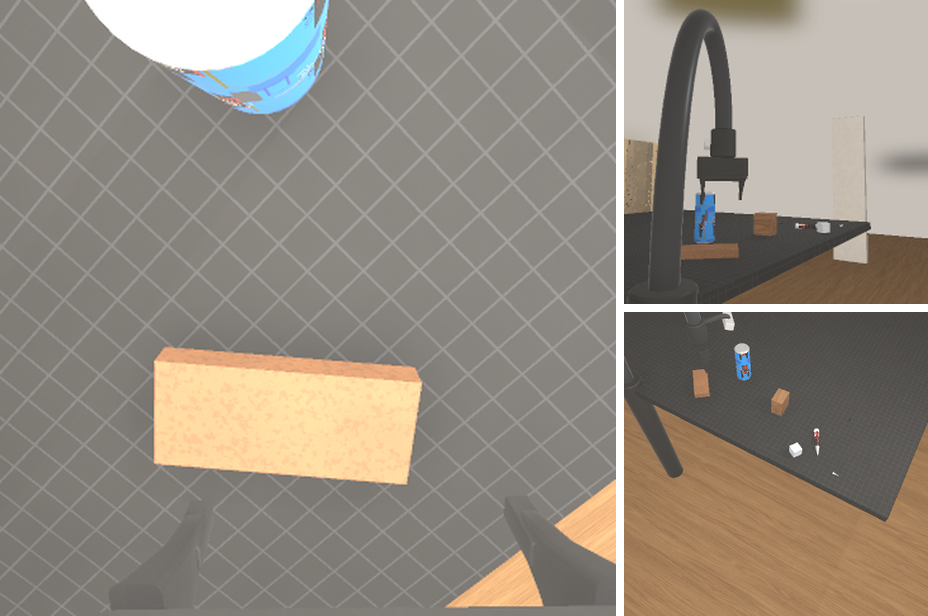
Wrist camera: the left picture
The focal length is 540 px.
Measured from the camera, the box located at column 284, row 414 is 25.1 cm away.
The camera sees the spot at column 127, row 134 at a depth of 23.7 cm.
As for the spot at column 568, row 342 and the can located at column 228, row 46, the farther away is the spot at column 568, row 342.
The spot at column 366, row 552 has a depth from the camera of 29.6 cm.
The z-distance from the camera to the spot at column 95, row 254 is 25.2 cm.
